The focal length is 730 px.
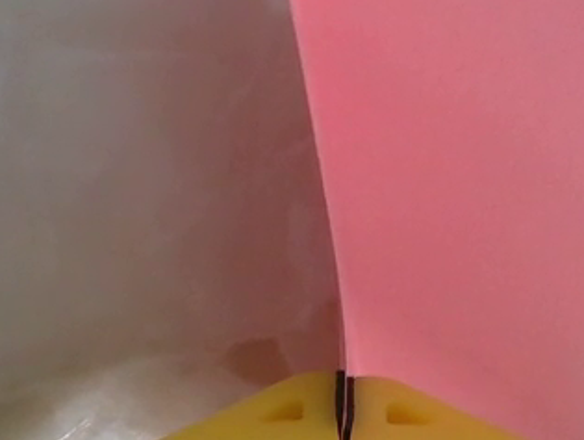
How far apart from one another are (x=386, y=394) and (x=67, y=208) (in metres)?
0.048

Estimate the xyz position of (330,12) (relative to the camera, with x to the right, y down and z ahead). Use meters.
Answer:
(0.006, -0.033, 0.115)

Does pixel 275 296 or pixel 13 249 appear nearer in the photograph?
pixel 13 249

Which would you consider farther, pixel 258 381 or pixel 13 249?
pixel 258 381

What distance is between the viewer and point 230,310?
116 mm

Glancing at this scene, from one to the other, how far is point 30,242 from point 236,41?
0.133ft

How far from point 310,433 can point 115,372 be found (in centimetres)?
4.1

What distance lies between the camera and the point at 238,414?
0.270ft

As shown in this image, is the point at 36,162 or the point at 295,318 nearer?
the point at 36,162

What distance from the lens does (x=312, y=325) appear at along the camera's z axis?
0.125 m

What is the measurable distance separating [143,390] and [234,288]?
2.0 centimetres

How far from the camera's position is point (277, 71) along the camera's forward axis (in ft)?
0.373

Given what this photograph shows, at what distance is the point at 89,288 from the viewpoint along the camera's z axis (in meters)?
0.104

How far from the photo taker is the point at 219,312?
4.53 inches

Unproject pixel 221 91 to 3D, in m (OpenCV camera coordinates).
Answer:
(-0.010, -0.019, 0.109)

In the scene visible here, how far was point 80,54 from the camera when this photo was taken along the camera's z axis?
98 mm

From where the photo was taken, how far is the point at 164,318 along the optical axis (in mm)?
110

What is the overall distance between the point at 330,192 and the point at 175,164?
2.8cm

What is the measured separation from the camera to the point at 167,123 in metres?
0.106

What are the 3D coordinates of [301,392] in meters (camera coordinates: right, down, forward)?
(0.001, 0.020, 0.087)
